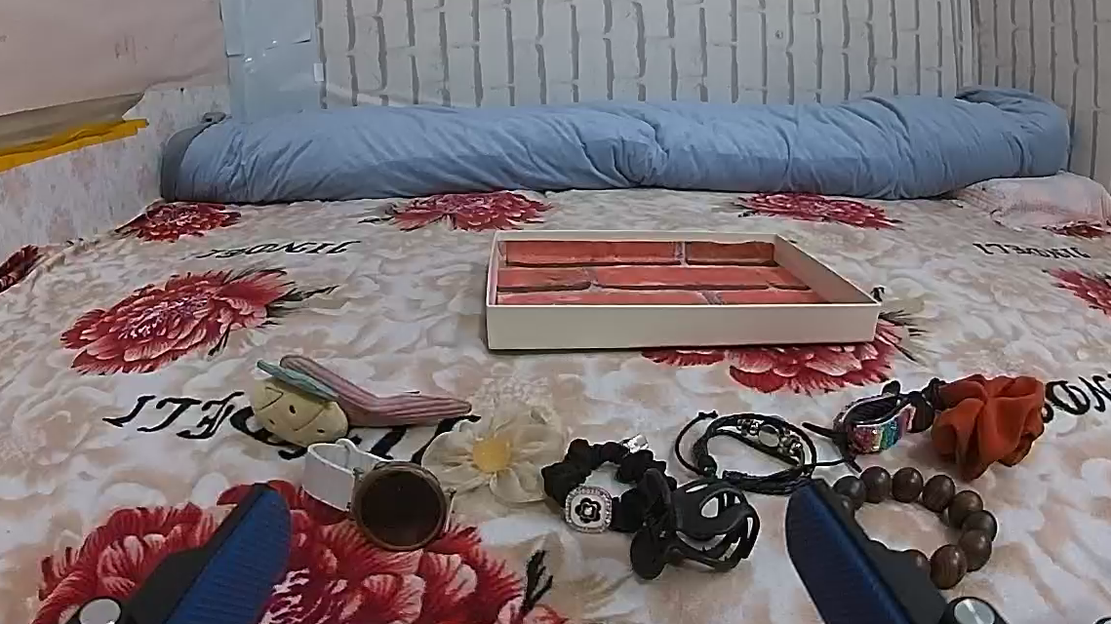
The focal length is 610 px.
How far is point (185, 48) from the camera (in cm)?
111.0
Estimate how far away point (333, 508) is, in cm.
27.9
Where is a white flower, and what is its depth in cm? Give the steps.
Position in the image: (499, 453)
Edge pixels: (437, 437), (555, 462)
Span in pixels = √((555 − 437)² + (462 − 437)²) = 121 px
Actual span ≈ 6.3 cm
Depth = focal length × actual span / span in pixels = 610 × 6.3 / 121 = 31.8 cm
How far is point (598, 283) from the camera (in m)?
0.60
